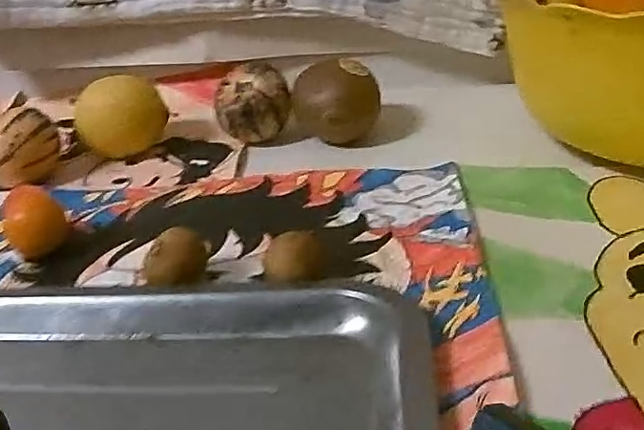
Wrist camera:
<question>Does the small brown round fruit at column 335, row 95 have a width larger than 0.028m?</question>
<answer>yes</answer>
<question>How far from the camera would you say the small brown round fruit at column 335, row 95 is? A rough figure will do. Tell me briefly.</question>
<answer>Approximately 0.42m.</answer>
